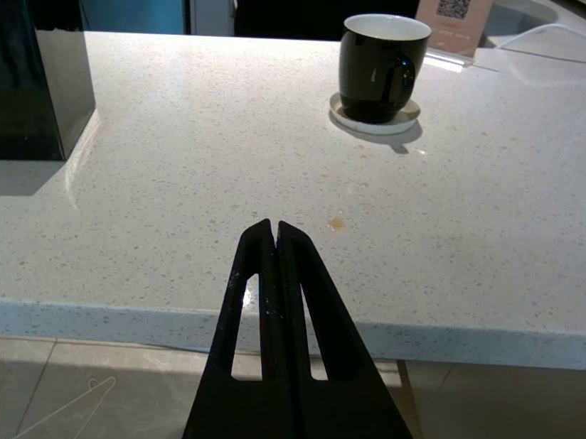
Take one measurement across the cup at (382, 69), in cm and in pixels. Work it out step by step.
Real size ≈ 8.6 cm
Endpoints: (339, 62), (417, 75)
Apparent size = sqrt((417 - 339)^2 + (75 - 62)^2) = 79 px
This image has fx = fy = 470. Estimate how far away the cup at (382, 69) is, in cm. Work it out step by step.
Depth = focal length * real size / apparent size = 470 * 8.6 / 79 = 51.2 cm
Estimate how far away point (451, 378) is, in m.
0.98
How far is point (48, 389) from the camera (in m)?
1.23
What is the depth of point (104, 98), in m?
0.58
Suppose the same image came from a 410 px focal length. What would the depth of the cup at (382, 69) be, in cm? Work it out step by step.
Depth = focal length * real size / apparent size = 410 * 8.6 / 79 = 44.6 cm
